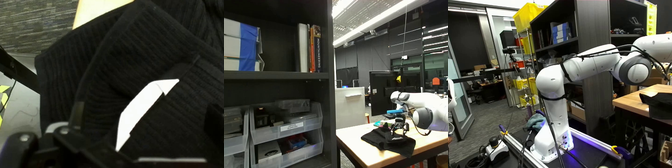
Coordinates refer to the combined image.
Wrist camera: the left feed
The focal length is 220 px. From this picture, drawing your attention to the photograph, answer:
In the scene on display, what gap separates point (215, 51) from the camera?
20.5 cm

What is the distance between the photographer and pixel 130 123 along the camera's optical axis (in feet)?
0.578

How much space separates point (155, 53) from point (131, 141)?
0.300 feet

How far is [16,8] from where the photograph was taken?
1675 mm

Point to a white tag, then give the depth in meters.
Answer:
[140,105], 0.182 meters

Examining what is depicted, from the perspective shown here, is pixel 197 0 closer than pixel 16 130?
Yes

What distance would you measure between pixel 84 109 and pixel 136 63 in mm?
92

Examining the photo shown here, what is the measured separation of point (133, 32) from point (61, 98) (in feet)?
0.327

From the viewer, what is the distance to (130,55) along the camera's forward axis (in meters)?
0.216

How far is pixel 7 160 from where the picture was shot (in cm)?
8.9

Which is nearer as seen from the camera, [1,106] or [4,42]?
[1,106]

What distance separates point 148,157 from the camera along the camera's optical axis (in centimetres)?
17.2

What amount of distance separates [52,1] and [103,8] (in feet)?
4.961

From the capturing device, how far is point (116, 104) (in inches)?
8.07

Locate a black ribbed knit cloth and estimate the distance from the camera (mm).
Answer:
[105,63], 209 mm

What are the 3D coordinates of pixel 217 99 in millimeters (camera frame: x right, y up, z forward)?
(87, -13, 189)

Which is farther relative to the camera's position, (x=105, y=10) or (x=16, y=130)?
(x=16, y=130)

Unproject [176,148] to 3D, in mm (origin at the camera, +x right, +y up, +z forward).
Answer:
(50, -50, 175)

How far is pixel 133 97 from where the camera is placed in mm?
204
